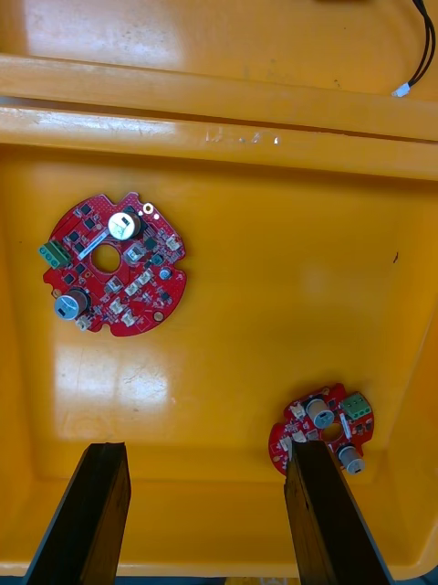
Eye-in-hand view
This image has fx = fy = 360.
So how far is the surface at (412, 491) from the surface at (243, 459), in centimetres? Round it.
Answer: 13 centimetres.
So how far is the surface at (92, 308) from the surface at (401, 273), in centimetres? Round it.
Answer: 21 centimetres.
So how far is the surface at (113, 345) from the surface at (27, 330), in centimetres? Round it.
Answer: 6 centimetres.
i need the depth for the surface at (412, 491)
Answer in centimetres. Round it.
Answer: 27 centimetres.
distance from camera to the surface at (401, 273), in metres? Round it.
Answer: 0.25 metres.
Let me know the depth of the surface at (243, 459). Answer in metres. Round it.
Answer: 0.31 metres.
